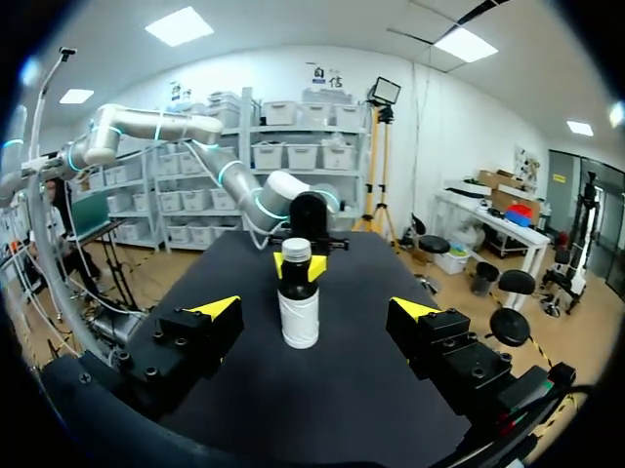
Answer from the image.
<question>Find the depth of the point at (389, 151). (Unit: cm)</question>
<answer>About 234.2 cm.</answer>
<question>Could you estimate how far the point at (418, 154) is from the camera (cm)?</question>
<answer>About 237.0 cm.</answer>
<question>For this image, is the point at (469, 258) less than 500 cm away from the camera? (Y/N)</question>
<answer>Y.</answer>
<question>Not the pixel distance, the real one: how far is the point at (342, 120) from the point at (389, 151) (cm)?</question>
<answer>About 90.2 cm.</answer>
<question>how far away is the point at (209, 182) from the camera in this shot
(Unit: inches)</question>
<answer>About 84.7 in.</answer>
